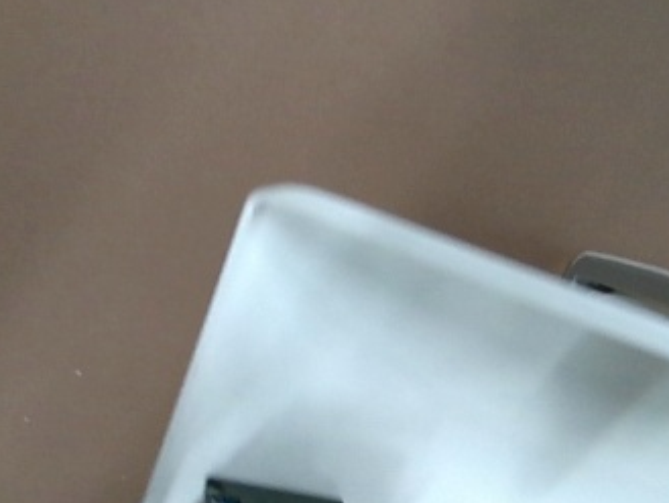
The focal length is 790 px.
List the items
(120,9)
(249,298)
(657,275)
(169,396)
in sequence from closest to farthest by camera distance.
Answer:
(249,298)
(657,275)
(120,9)
(169,396)

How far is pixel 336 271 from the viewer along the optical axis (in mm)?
170

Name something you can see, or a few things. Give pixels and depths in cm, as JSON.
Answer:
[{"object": "open drawer", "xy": [548, 465], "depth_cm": 18.6}]

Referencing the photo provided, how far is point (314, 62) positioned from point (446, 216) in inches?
3.84

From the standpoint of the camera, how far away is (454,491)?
189 millimetres

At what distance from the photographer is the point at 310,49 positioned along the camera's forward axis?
36.9 cm

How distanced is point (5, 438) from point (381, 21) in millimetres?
271

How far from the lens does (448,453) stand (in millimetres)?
186

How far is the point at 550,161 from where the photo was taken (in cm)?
39.2

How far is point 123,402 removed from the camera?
1.252ft

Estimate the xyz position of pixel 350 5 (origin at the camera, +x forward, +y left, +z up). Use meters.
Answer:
(0.369, -0.007, 0.113)

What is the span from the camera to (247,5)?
0.363 metres

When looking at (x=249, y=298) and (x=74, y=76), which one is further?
(x=74, y=76)

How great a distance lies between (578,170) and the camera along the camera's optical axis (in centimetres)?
39.5

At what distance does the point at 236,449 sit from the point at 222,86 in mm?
228

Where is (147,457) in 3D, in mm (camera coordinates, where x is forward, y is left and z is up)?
(387, 94, -103)

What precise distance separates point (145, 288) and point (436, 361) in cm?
22.7

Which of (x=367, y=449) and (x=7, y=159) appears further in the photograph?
(x=7, y=159)
